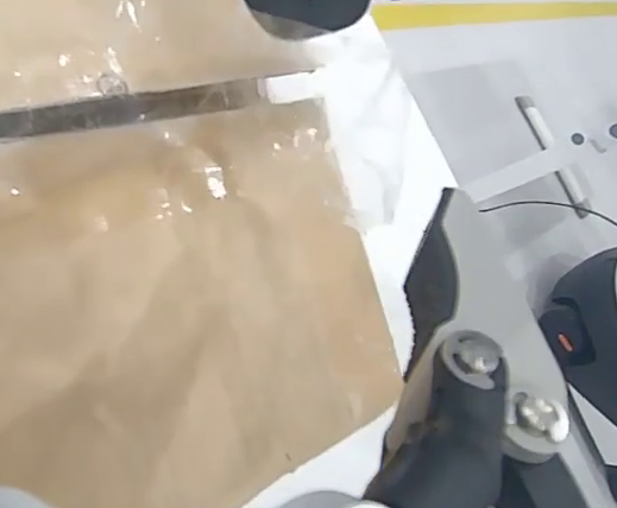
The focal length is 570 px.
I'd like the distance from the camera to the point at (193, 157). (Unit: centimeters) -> 19 centimeters or so.
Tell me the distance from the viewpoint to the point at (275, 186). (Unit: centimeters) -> 22 centimeters or so.
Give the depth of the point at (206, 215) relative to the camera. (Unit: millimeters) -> Close to 190 millimeters.
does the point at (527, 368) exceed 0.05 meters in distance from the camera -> yes
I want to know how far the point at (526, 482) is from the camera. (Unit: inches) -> 4 inches.
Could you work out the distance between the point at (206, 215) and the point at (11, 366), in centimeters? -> Straight line: 8 centimeters.
